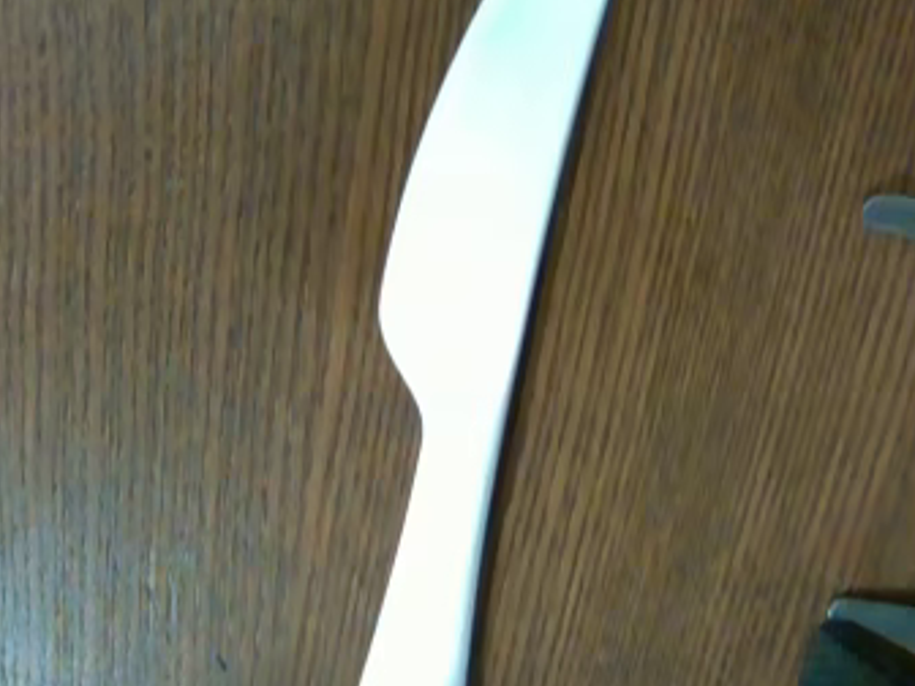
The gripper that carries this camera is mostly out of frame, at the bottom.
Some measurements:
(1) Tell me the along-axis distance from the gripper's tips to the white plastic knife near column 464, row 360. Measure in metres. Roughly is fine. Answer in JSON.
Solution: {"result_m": 0.05}
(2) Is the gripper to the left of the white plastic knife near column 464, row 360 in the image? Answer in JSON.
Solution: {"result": true}
